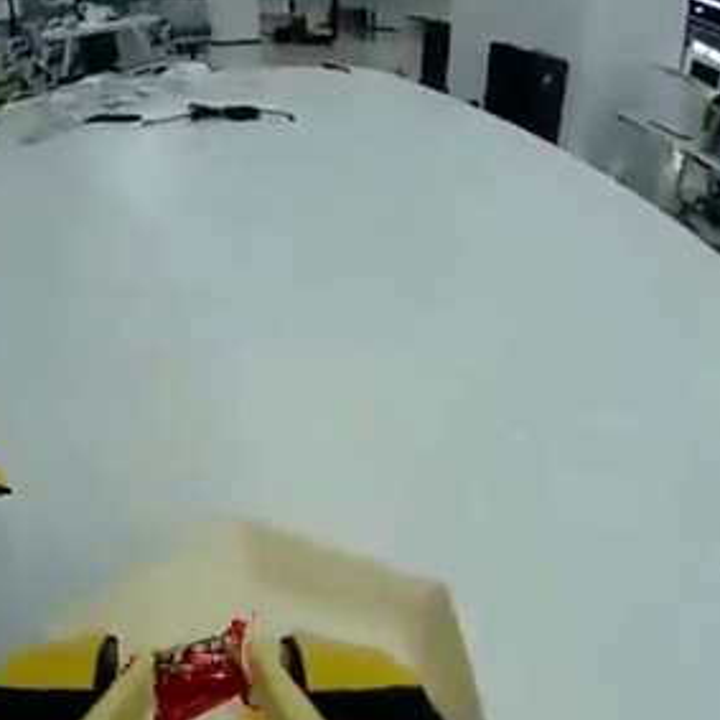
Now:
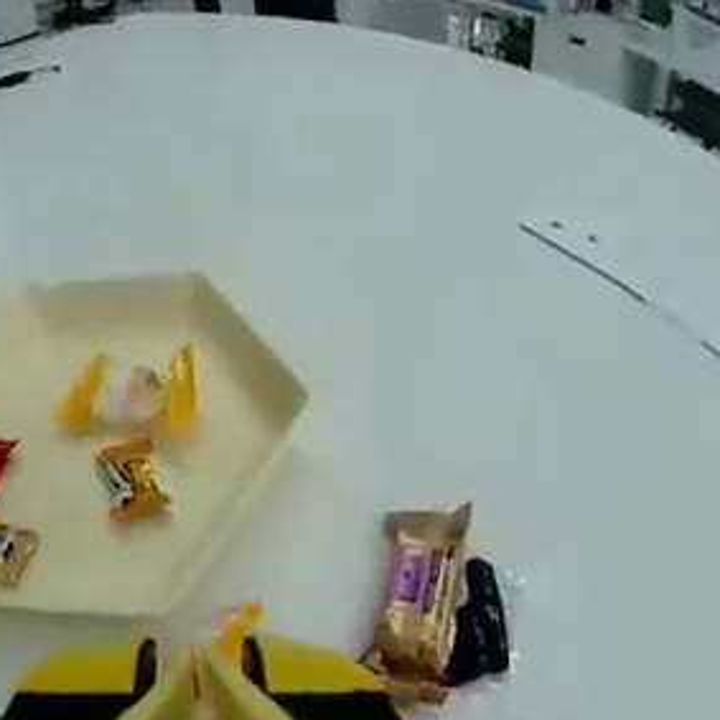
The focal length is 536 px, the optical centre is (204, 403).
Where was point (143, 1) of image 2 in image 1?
[365, 41]
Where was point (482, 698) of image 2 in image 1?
out of view
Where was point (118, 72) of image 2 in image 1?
[357, 151]
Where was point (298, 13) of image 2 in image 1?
[524, 121]
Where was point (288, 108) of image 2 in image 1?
[540, 288]
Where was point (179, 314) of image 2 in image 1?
[402, 612]
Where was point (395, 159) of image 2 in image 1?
[638, 414]
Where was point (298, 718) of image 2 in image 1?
on the gripper
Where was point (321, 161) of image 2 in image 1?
[570, 394]
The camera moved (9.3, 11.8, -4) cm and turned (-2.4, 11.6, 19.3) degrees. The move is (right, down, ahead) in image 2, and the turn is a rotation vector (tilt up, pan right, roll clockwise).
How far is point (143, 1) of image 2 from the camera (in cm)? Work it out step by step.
In image 1: (365, 41)
Lens distortion: too large to triangulate
Depth by eye ≈ 452.3 cm
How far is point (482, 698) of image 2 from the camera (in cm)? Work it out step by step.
In image 1: out of view, so can't triangulate
Depth by eye ≈ 16.6 cm
